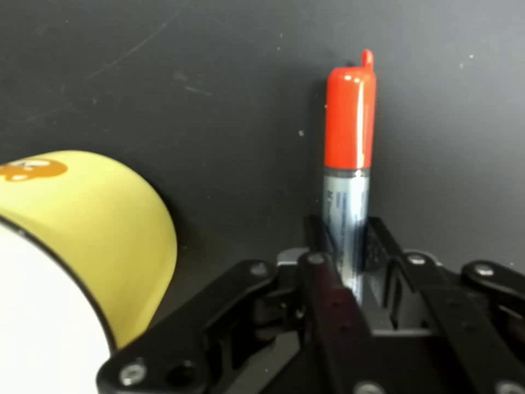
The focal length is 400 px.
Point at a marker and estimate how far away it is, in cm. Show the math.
Location: (352, 80)
Opposite edges: (324, 175), (368, 176)
Size in the image = √((368 − 324)² + (176 − 175)²) = 44 px
Actual size ≈ 1.7 cm
Depth = focal length × actual size / size in the image = 400 × 1.7 / 44 = 15.5 cm
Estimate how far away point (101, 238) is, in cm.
12.5
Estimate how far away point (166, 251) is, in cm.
17.0
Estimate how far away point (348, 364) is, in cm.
7.6
